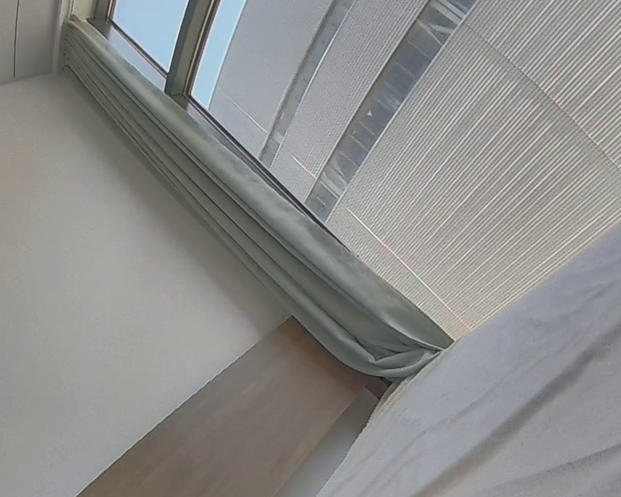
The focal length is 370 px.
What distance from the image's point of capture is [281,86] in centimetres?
140.5

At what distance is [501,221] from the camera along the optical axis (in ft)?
3.41

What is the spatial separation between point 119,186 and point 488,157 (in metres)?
1.53

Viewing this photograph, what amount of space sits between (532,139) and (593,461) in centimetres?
91.1

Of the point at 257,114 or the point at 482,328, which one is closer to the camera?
the point at 482,328

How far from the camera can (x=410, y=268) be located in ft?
4.29

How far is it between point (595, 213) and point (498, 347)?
0.51 meters

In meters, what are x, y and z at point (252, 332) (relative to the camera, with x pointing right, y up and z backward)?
(-0.224, -0.307, -1.405)

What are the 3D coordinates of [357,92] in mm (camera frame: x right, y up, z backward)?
(136, 515, -1219)

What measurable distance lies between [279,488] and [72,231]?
4.052 ft

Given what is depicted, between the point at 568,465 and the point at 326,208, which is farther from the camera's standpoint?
the point at 326,208

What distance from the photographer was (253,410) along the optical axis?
1155mm

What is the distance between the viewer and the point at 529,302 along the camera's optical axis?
811mm

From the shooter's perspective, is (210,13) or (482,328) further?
(210,13)

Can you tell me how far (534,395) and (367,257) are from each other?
0.98 m

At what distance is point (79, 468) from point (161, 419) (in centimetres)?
28.3

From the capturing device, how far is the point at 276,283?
1.43 metres

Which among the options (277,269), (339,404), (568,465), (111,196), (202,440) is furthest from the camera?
(111,196)

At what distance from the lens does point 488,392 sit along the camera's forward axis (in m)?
0.58

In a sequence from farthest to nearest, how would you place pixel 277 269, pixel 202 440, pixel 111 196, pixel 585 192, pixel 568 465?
1. pixel 111 196
2. pixel 277 269
3. pixel 202 440
4. pixel 585 192
5. pixel 568 465

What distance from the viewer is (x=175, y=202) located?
1731mm

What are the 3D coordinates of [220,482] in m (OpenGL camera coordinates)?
(-0.291, -0.651, -0.966)

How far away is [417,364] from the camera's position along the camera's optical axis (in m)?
1.20
